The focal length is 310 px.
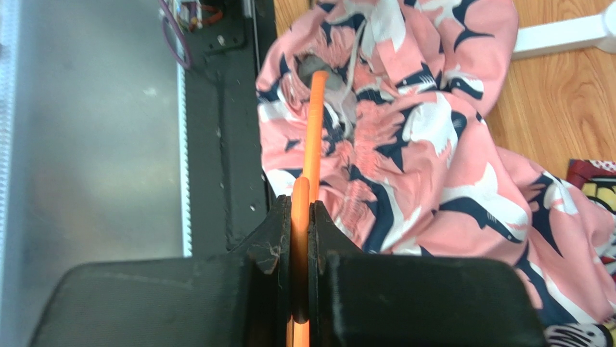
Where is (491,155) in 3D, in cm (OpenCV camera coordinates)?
(18.2, -1.6, 30.0)

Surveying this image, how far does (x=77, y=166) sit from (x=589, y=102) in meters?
0.726

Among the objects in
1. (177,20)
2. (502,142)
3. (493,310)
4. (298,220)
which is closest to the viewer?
(493,310)

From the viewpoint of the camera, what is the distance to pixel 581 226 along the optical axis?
29.2 centimetres

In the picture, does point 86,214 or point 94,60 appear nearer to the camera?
point 86,214

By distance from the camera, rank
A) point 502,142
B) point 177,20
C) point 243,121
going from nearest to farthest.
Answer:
point 502,142, point 243,121, point 177,20

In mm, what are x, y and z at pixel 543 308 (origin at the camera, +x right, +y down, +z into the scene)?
(239, 135, 306)

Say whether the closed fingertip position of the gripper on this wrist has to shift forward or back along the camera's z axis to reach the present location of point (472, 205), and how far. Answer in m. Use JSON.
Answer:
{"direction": "forward", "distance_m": 0.140}

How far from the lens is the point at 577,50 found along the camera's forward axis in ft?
1.221

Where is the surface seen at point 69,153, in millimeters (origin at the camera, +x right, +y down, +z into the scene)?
(-391, -31, 513)

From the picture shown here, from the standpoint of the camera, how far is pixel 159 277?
33 mm

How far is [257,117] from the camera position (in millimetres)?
452

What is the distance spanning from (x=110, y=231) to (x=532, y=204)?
556mm

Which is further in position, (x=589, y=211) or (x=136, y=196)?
(x=136, y=196)

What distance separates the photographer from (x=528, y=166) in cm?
30.4

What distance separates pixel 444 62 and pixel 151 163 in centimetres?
43.8

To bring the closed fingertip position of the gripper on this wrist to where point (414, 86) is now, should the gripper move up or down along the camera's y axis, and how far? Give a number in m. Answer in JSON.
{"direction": "up", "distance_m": 0.113}

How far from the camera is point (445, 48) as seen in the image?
0.381 m

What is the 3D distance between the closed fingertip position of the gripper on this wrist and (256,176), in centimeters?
29.4

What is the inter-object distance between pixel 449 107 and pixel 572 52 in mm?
196

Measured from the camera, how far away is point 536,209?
1.031 feet

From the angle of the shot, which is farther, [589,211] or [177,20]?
[177,20]

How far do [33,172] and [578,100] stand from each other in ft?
2.650

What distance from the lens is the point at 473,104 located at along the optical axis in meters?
0.329

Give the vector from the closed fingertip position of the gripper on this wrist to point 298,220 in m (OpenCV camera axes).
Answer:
(-0.001, 0.001, -0.036)

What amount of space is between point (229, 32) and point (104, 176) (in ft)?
0.990

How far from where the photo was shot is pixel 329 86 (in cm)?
41.3
